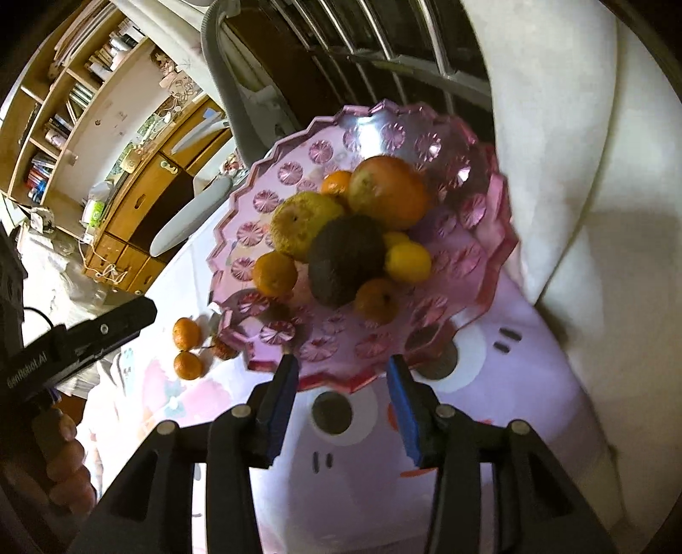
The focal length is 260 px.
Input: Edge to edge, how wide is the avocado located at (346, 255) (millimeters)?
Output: 55 mm
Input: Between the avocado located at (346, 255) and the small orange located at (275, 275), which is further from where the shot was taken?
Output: the small orange
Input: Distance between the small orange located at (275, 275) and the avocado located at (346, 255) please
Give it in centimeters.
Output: 7.1 cm
